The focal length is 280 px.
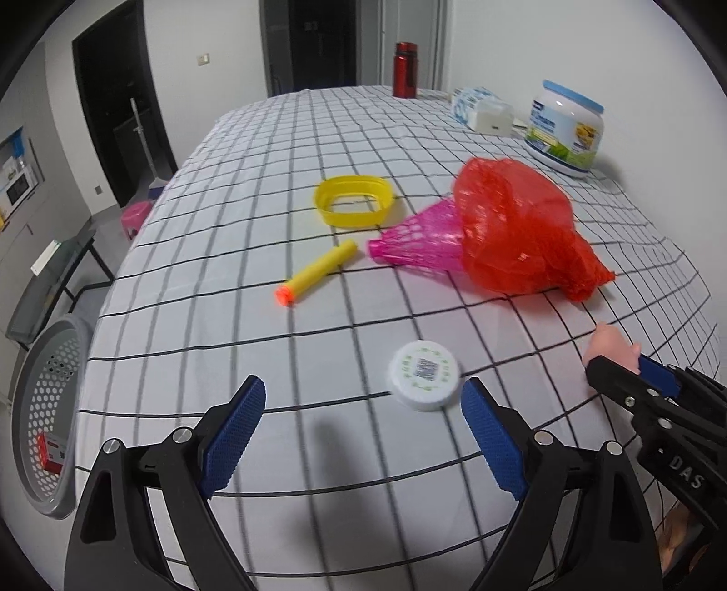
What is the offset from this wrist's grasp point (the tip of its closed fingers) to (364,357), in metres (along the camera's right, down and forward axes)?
(0.000, -0.004, 0.030)

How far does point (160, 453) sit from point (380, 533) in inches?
4.06

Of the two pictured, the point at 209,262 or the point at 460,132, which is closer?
the point at 209,262

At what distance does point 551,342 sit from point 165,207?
0.437 metres

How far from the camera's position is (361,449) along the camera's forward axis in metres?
0.127

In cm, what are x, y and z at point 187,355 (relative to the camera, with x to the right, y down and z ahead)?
(-11.9, 3.4, 15.7)

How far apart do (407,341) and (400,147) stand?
0.319 meters

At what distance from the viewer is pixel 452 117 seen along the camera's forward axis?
1.696ft

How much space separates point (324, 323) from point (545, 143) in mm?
465

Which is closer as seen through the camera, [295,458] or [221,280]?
[295,458]

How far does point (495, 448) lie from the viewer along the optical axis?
77mm

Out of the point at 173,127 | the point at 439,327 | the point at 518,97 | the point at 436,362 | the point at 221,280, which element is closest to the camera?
the point at 436,362

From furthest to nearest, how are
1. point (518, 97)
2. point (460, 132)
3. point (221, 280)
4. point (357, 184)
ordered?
1. point (518, 97)
2. point (460, 132)
3. point (357, 184)
4. point (221, 280)

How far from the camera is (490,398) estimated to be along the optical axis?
0.093 metres

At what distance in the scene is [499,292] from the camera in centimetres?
17.4

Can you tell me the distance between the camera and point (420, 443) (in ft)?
0.422

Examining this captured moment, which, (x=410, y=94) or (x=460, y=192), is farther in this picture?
(x=410, y=94)

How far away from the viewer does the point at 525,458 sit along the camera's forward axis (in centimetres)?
6.2

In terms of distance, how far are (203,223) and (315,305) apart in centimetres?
17.4

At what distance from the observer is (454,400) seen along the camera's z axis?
142 millimetres

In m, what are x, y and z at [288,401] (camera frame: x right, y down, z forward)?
(-0.042, 0.053, 0.143)

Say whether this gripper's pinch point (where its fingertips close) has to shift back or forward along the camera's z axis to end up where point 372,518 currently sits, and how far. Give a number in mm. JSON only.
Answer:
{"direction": "back", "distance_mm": 26}

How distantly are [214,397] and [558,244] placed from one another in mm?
229

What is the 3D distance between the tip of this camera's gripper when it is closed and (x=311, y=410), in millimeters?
37

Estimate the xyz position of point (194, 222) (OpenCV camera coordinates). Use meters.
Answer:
(-0.185, -0.089, 0.252)

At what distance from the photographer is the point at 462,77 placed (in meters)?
0.804

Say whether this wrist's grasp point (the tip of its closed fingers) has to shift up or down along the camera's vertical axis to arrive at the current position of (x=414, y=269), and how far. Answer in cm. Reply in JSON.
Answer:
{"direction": "up", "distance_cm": 6.1}
